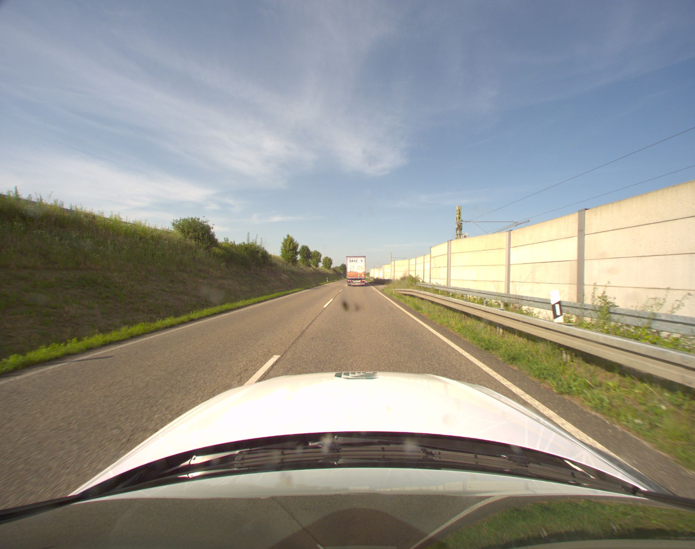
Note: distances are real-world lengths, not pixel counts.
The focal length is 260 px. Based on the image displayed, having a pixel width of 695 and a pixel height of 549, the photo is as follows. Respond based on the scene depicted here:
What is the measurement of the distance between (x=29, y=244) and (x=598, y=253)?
70.7 feet

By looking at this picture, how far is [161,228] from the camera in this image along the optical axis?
19.9m

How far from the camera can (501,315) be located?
5.75 meters

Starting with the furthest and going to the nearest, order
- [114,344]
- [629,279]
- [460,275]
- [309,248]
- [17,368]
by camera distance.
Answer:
[309,248]
[460,275]
[629,279]
[114,344]
[17,368]

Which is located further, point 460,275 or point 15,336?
point 460,275

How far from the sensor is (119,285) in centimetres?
1104

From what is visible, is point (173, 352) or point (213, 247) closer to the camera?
point (173, 352)

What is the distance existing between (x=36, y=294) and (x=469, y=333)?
1249cm

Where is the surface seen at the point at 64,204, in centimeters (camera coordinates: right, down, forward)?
(-1354, -319, 1222)

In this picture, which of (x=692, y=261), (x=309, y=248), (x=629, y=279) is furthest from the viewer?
(x=309, y=248)

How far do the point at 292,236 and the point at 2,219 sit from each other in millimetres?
44236

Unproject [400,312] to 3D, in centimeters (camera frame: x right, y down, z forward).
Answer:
(192, 158, 1045)

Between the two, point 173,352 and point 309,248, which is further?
point 309,248

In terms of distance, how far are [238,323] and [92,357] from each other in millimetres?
3582

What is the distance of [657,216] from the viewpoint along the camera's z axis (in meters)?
8.01

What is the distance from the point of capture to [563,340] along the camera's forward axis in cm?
396

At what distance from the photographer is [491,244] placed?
55.3ft

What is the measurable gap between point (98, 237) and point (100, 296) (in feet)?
20.8

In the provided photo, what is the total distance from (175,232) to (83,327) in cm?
1615

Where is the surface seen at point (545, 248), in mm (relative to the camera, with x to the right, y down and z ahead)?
(9447, -1164, 12742)

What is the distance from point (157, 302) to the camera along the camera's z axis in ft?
37.4

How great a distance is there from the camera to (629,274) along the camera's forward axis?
8776mm

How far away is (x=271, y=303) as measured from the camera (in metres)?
14.2
